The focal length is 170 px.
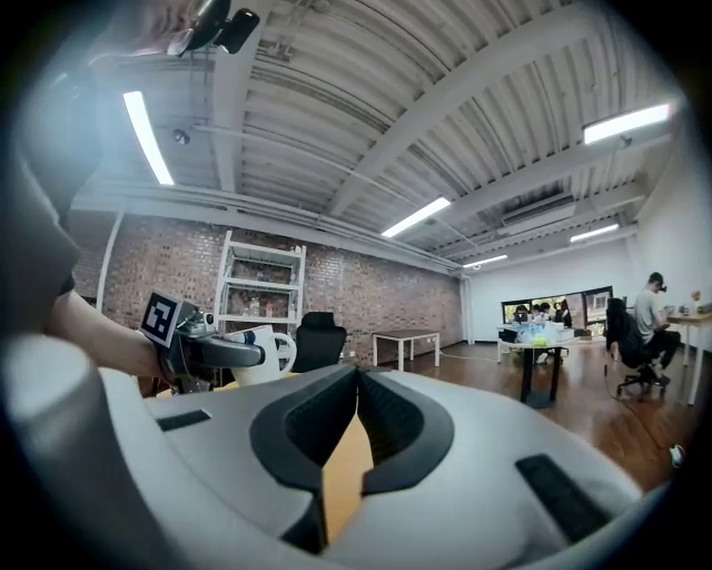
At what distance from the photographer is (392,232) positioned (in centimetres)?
256.1

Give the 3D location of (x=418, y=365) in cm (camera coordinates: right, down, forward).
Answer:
(132.3, 175.3, 326.3)

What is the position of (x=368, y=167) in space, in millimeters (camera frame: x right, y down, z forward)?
(138, -1321, 1701)

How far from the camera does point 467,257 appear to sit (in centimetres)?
481.9

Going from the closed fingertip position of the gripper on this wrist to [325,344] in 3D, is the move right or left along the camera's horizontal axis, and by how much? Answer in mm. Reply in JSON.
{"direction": "left", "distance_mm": 275}

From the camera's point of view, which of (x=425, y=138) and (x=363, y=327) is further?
(x=363, y=327)

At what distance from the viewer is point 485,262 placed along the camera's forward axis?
12.925ft

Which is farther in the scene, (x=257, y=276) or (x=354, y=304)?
(x=354, y=304)

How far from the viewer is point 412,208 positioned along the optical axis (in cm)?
284.6

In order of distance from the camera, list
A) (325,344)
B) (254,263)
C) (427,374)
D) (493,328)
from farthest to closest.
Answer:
(493,328) → (427,374) → (254,263) → (325,344)

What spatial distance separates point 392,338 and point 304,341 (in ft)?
5.665

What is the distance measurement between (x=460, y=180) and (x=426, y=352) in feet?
13.043

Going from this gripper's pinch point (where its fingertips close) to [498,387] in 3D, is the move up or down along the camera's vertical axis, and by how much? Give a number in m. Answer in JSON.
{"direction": "down", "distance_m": 1.473}

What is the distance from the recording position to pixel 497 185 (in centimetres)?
185.2

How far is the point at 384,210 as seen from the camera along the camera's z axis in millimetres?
2963

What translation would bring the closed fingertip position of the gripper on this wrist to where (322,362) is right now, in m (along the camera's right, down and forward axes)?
(-0.300, 0.650, 1.297)

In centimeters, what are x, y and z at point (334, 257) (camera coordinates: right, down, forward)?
(-42.5, -48.7, 316.4)

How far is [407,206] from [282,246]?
7.547ft

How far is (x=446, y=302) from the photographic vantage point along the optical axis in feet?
16.488

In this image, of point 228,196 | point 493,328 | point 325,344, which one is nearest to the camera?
point 325,344

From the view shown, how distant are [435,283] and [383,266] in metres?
2.112

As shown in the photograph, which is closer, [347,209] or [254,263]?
[254,263]

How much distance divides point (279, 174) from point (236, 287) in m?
1.759

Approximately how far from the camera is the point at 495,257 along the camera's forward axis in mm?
3648

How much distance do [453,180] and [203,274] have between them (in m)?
3.921

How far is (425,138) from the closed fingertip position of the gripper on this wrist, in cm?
229.8

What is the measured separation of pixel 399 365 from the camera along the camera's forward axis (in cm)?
260.8
